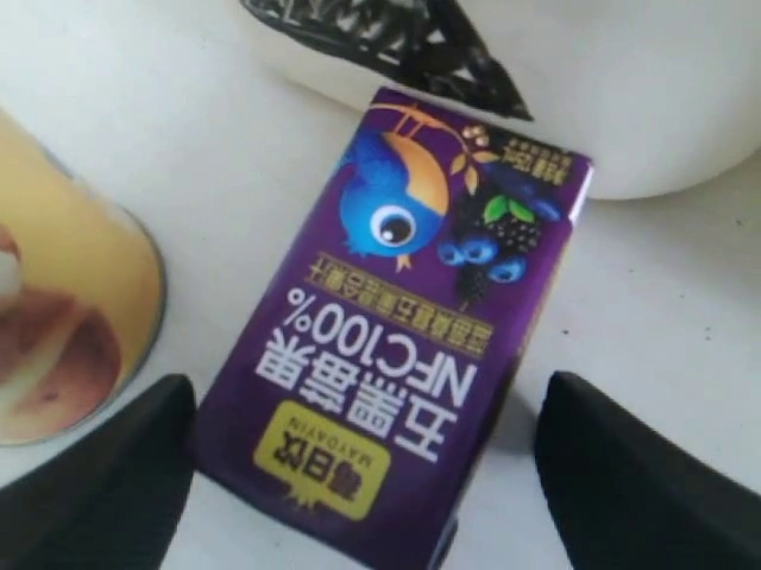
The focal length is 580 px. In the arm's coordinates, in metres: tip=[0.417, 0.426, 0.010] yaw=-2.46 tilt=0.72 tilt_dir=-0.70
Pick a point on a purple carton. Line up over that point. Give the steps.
Purple carton: at (347, 415)
Going straight down, the gripper lands at: (375, 414)
Error right in the picture ≈ -0.001 m
Error up in the picture ≈ -0.002 m
Picture right, in the arm's axes = (cos(yaw), sin(yaw)) = (cos(-2.46), sin(-2.46)) = (-0.777, -0.630)
Picture up, in the arm's axes = (-sin(yaw), cos(yaw)) = (0.630, -0.777)
Move = error right * picture right + error up * picture up = -0.001 * (-0.777, -0.630) + (-0.002) * (0.630, -0.777) = (0.000, 0.002) m
Target = tip + move = (0.417, 0.426) + (0.000, 0.002) = (0.417, 0.428) m
Length of the move = sqrt(0.000^2 + 0.002^2) = 0.002 m
Lined up before the move (within 0.02 m)? 0.002 < 0.02, so yes
